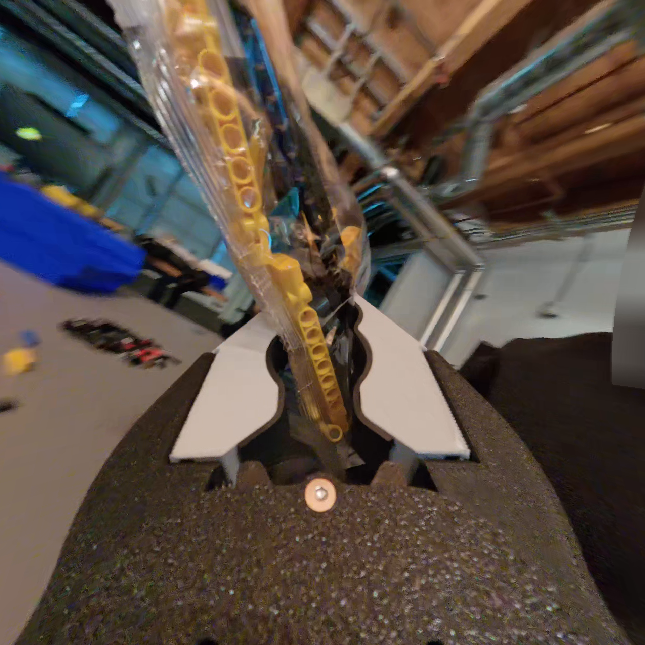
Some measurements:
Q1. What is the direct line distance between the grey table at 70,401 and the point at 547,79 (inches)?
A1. 92

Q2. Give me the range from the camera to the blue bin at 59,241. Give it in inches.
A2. 16

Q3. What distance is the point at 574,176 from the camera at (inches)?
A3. 101

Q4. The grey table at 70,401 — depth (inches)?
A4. 8

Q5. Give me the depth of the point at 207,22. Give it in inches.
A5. 3

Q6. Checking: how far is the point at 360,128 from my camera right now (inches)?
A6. 123

